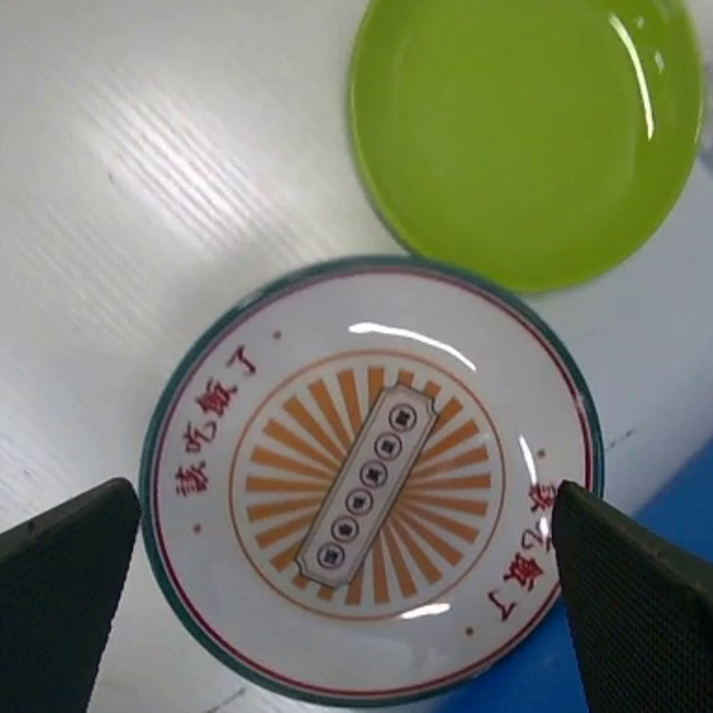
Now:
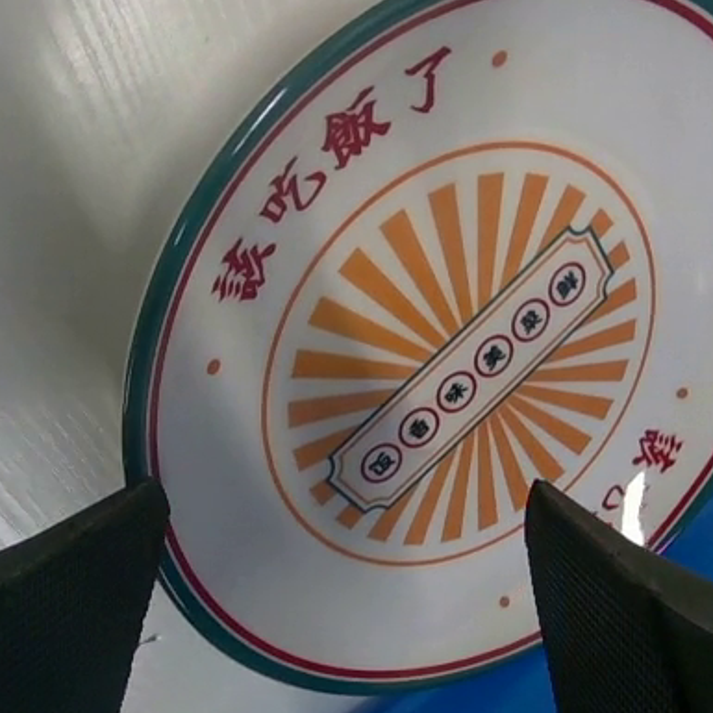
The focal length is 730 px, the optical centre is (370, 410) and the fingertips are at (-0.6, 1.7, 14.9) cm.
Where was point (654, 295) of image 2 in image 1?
[477, 400]
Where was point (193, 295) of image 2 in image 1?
[165, 499]
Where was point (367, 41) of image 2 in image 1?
[195, 364]
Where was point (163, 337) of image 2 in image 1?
[156, 524]
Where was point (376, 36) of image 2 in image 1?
[199, 360]
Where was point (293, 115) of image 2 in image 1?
[177, 407]
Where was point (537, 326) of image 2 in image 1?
[396, 448]
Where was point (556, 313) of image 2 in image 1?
[405, 436]
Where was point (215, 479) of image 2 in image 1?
[223, 587]
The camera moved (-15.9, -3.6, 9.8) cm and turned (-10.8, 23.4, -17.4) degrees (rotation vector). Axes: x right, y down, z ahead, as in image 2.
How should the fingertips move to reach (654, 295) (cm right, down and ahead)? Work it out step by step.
Match in image 1: (477, 400)
Lens distortion: small
Corrected for the turn = (477, 400) rotated by (10.8, -23.4, 17.4) degrees = (197, 246)
Shift in x = 197 - 654 = -457 px
Pixels from centre = 197 - 370 = -173 px
Depth = (focal length * move right - pixels from centre * move ahead) / shift = (730 * (-15.9) - (-173) * 9.8) / (-457) = (-11607 - (-1695.4)) / (-457) = -9911.6 / (-457) = 21.7 cm
Right of the camera = (x - centre x) * depth / focal length = (654 - 370) * 21.7 / 730 = 8.4 cm
Down from the camera = (y - centre y) * depth / focal length = (295 - 410) * 21.7 / 730 = -3.4 cm
From the fingertips = (right, down, depth) - fingertips = (8.4, -3.4, 21.7) - (-0.6, 1.7, 14.9) = (9.0, -5.1, 6.8) cm
Is that point where the fingertips would close? no
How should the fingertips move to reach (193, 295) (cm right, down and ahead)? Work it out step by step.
Match in image 1: (165, 499)
Lens distortion: small
Corrected for the turn = (165, 499) rotated by (10.8, -23.4, 17.4) degrees = (-220, 231)
Shift in x = -220 - 193 = -413 px
Pixels from centre = -220 - 370 = -590 px
Depth = (focal length * move right - pixels from centre * move ahead) / shift = (730 * (-15.9) - (-590) * 9.8) / (-413) = (-11607 - (-5782)) / (-413) = -5825 / (-413) = 14.1 cm
Right of the camera = (x - centre x) * depth / focal length = (193 - 370) * 14.1 / 730 = -3.4 cm
Down from the camera = (y - centre y) * depth / focal length = (295 - 410) * 14.1 / 730 = -2.2 cm
From the fingertips = (right, down, depth) - fingertips = (-3.4, -2.2, 14.1) - (-0.6, 1.7, 14.9) = (-2.8, -3.9, -0.8) cm
Is that point where the fingertips would close? no
